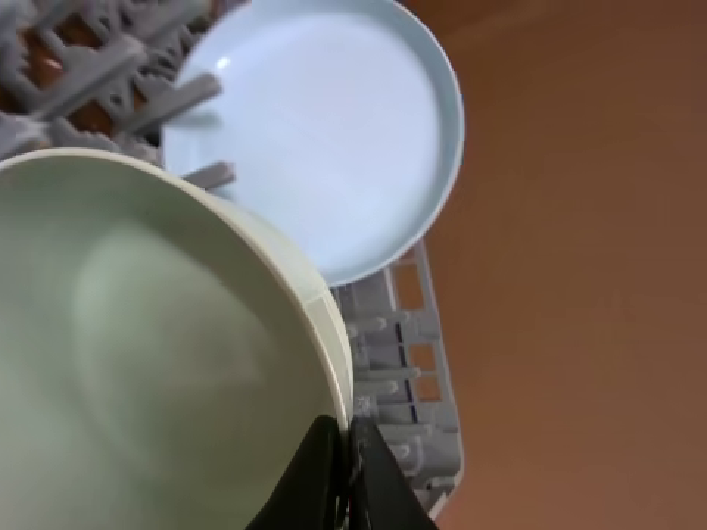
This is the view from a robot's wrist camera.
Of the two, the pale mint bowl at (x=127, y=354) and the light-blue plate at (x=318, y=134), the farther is the light-blue plate.
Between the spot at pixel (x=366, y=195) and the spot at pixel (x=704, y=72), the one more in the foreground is the spot at pixel (x=366, y=195).
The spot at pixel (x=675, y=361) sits 49 cm from the camera.
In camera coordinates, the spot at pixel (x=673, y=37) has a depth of 49 cm.
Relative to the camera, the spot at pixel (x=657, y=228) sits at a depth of 50 cm.
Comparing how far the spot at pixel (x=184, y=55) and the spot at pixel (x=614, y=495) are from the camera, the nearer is the spot at pixel (x=184, y=55).
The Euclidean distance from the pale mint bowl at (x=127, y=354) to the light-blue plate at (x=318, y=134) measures 20 cm.
